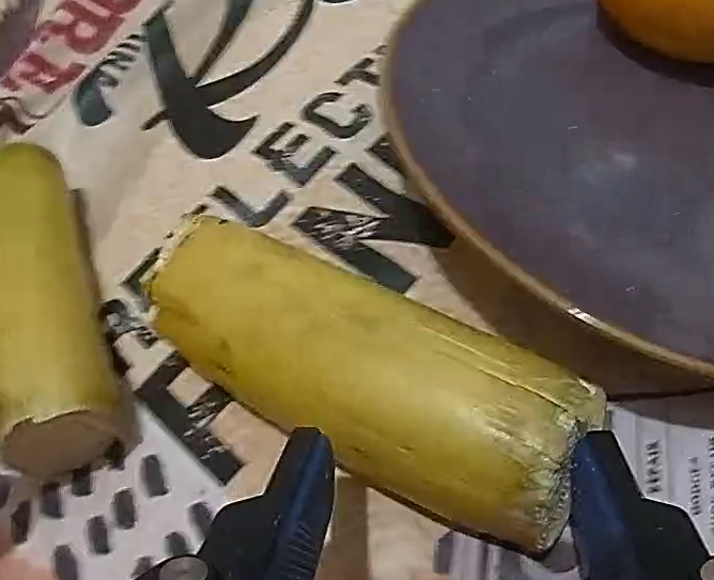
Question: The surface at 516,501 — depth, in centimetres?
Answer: Looks like 11.0 cm.

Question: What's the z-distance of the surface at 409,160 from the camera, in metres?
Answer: I'd say 0.149 m.

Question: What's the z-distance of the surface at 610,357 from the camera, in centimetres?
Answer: 14.5 cm from the camera.

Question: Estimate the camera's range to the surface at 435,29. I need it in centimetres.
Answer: That's 19.1 cm.

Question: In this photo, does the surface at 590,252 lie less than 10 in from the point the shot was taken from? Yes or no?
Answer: Yes

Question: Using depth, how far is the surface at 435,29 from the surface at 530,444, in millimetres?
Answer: I get 135 mm.

